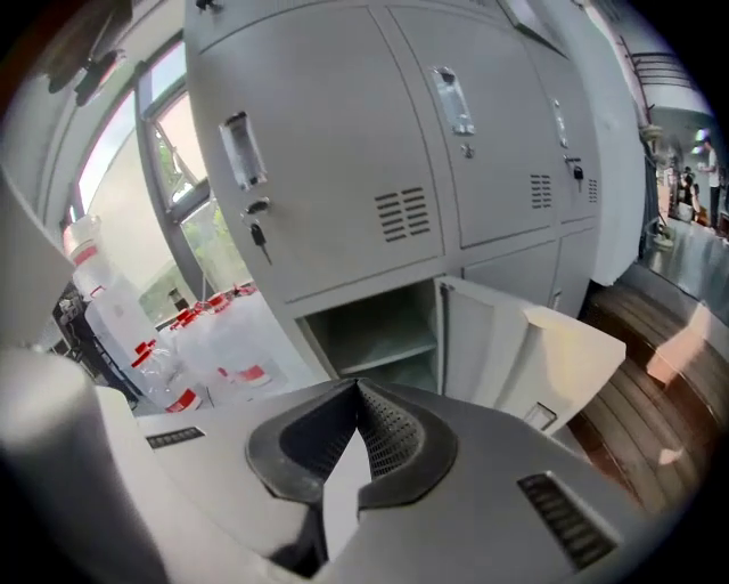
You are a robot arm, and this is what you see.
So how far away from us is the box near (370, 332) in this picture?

approx. 0.502 metres

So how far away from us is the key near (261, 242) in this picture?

approx. 0.182 metres

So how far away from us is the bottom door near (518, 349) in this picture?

approx. 0.170 metres

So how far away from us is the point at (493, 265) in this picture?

approx. 0.257 metres

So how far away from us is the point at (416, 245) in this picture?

approx. 0.235 metres

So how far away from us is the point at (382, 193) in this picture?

approx. 0.200 metres

